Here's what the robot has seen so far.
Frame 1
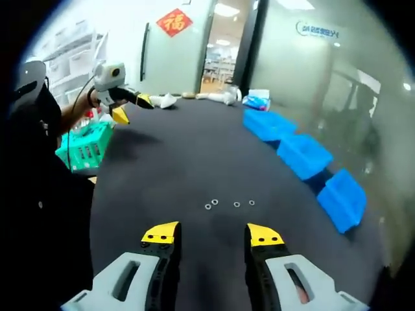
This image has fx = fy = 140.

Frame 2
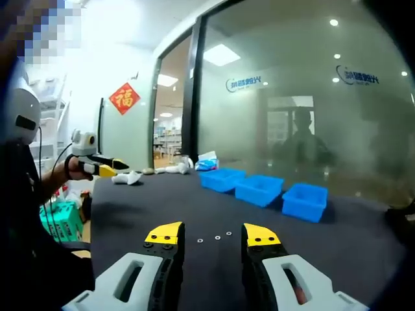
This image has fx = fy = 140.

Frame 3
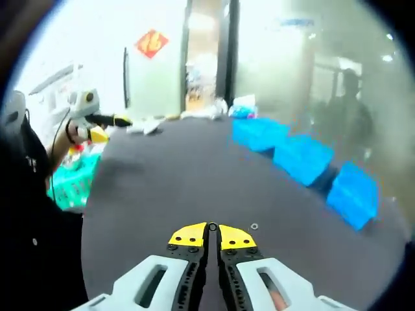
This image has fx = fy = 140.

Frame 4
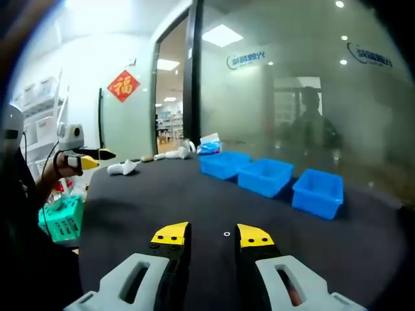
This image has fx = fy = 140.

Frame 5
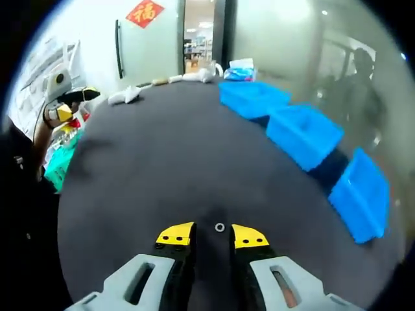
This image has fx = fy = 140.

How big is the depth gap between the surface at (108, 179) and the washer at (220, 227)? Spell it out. Three centimetres
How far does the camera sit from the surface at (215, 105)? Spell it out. Thirty-three centimetres
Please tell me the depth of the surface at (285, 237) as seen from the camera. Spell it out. Twelve centimetres
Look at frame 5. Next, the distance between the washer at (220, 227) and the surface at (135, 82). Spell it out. One hundred seventy-four centimetres
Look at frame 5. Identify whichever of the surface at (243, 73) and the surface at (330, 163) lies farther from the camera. The surface at (243, 73)
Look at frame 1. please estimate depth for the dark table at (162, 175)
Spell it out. Twenty-two centimetres
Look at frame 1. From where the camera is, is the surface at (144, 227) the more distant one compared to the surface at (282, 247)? Yes
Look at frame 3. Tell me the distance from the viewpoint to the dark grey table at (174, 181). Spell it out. Twenty-four centimetres
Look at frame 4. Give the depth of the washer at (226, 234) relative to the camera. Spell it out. Twenty centimetres
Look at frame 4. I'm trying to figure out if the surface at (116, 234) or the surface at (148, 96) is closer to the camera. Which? The surface at (116, 234)
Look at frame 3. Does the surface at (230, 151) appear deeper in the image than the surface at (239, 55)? No
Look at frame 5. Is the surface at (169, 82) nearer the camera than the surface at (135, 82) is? Yes
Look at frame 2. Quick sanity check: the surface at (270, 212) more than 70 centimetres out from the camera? No
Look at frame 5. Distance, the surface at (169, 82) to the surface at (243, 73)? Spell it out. Thirty-one centimetres
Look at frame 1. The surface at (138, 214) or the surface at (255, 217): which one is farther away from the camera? The surface at (255, 217)
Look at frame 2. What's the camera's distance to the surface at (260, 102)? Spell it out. Sixty-three centimetres
